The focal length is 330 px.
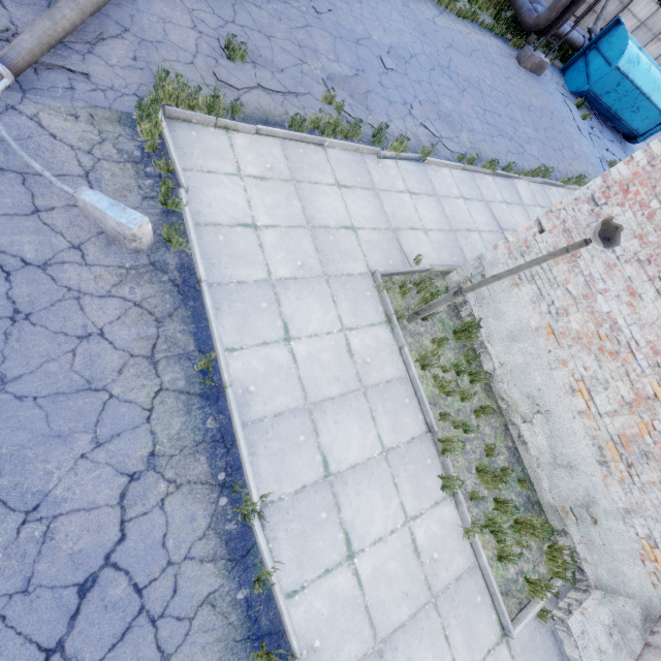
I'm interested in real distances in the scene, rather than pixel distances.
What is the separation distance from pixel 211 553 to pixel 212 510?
41 centimetres

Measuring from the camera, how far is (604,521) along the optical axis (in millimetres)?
5320

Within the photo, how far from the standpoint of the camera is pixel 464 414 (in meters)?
6.05

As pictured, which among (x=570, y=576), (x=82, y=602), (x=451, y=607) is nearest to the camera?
(x=82, y=602)

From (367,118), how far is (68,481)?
8.88 metres

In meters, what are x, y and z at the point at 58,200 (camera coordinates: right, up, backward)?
(-3.42, 1.63, -4.16)

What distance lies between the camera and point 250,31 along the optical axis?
7.13 meters

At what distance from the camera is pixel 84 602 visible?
9.98 ft

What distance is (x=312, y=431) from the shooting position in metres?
4.62

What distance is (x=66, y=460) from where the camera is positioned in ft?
10.9

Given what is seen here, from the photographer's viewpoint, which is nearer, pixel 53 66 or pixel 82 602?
pixel 82 602

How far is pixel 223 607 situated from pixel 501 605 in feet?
13.2

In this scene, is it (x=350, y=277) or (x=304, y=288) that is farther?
(x=350, y=277)

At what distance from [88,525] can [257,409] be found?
2006 mm

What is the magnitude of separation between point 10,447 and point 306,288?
394 cm

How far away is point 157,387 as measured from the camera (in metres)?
3.93

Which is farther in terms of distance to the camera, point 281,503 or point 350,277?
point 350,277

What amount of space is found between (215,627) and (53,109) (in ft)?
22.0

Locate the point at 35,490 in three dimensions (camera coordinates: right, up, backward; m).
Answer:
(-2.82, -1.52, -3.16)

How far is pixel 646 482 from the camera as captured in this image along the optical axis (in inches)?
189

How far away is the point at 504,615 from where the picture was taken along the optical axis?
4820mm

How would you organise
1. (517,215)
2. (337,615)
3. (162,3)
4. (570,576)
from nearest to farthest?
(337,615), (570,576), (162,3), (517,215)

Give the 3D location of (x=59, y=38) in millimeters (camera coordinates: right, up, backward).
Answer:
(-3932, 4231, -4793)
